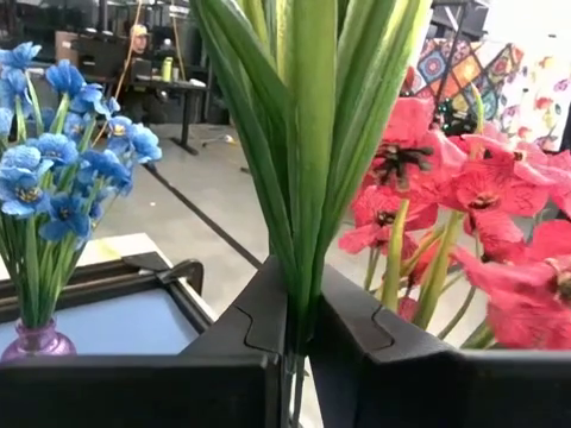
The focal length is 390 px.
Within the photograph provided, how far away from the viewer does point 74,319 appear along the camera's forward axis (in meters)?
0.504

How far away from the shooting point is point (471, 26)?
4.095 m

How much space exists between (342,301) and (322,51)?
48 millimetres

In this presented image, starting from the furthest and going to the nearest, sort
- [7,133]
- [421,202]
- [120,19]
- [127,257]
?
1. [120,19]
2. [127,257]
3. [7,133]
4. [421,202]

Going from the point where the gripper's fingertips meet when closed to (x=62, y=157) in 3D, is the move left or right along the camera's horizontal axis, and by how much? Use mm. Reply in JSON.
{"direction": "left", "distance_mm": 131}

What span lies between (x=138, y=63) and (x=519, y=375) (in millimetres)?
4892

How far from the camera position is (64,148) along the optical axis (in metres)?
0.208

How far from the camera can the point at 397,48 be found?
0.078 m

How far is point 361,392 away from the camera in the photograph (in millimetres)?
64

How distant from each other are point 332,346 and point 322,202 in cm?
2.9

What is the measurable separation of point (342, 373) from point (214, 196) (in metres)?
3.592

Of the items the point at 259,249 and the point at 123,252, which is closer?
the point at 123,252

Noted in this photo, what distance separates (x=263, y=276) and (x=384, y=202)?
3.75 inches

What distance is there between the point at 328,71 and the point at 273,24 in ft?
0.056

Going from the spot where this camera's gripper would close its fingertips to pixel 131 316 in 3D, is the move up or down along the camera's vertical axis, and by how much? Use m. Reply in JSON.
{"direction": "down", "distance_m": 0.126}

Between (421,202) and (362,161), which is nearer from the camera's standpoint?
(362,161)

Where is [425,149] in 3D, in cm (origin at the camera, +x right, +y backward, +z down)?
(5.2, -14.7, -2.4)

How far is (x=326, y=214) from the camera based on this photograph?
8.2cm

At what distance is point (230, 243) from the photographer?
9.100 feet

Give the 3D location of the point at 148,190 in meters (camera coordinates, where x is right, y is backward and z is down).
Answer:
(-1.244, -3.439, -0.210)

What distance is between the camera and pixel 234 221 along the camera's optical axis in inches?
123.84

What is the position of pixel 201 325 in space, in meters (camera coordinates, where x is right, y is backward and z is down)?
(-0.115, -0.525, 0.152)

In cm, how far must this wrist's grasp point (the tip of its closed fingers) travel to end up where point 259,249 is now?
267.5

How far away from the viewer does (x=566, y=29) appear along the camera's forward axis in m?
4.193

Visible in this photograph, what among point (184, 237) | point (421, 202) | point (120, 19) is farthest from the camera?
point (120, 19)

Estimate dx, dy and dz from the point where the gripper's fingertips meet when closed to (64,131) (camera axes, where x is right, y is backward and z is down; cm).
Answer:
(-13.9, -11.8, -6.8)

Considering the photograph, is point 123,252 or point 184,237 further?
point 184,237
